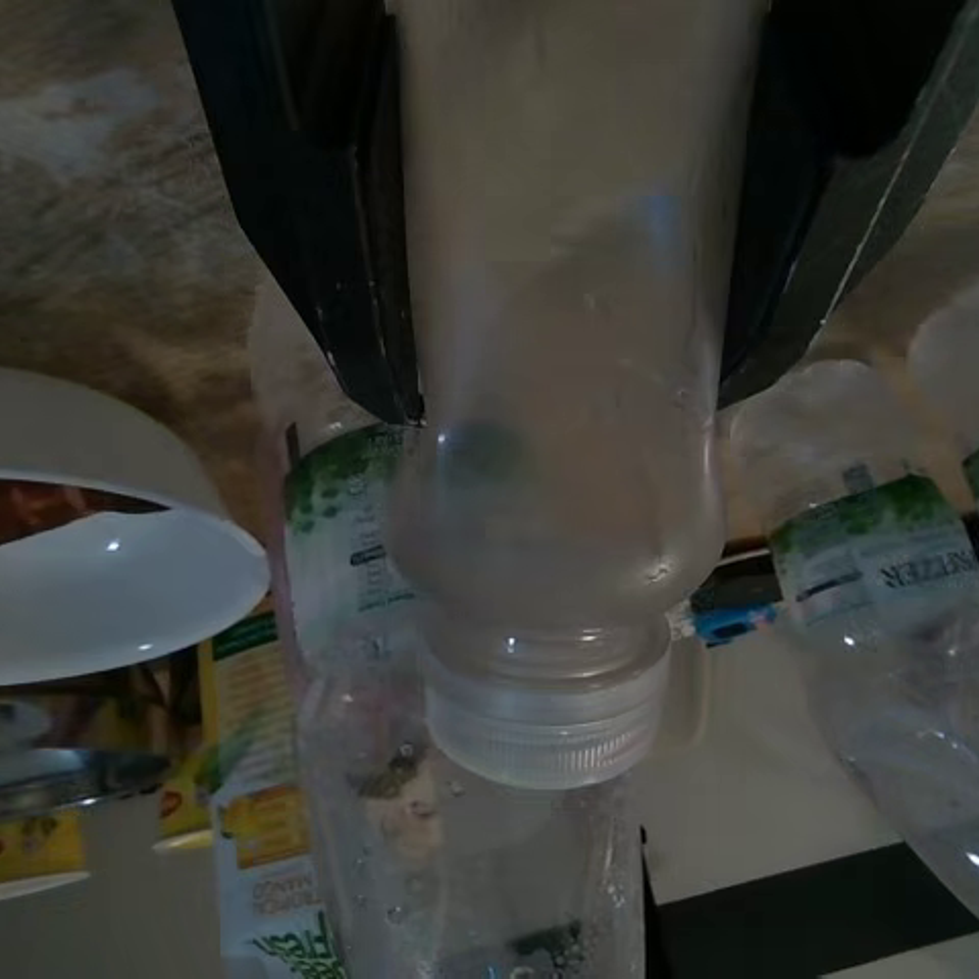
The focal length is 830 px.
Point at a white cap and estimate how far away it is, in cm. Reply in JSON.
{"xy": [563, 723], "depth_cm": 8.9}
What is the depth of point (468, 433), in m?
0.083
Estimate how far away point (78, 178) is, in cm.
17.6
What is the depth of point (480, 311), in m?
0.079
